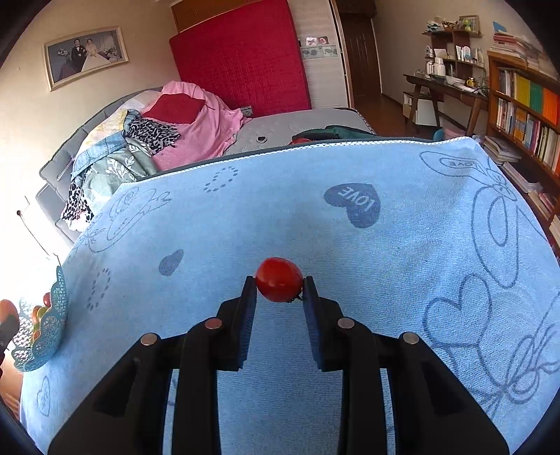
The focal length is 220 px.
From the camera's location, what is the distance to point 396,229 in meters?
0.183

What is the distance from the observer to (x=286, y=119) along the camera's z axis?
1719mm

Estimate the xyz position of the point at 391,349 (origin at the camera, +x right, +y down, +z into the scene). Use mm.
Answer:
(44, 46, 65)

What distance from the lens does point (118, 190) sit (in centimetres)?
42.9

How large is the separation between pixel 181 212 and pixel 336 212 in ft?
0.680

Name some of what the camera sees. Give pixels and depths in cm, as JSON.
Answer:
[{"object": "small red tomato", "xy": [279, 284], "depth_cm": 11.2}, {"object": "blue towel", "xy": [315, 224], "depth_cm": 21.5}]

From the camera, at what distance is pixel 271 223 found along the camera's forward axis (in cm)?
23.0

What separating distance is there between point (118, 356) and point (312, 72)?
324.0 centimetres

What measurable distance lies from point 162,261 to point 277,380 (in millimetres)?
180

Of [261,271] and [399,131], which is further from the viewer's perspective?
[399,131]

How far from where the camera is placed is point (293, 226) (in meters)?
0.219

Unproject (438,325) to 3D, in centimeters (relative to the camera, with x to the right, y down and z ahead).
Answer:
(11.8, 7.1, 11.4)

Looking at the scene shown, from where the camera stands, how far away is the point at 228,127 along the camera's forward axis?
1.631 metres

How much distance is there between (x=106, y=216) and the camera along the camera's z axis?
13.44 inches

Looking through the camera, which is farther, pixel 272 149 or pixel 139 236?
pixel 272 149

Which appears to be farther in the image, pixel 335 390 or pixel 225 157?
pixel 225 157

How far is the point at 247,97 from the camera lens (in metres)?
2.491

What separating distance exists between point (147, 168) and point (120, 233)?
72.7cm
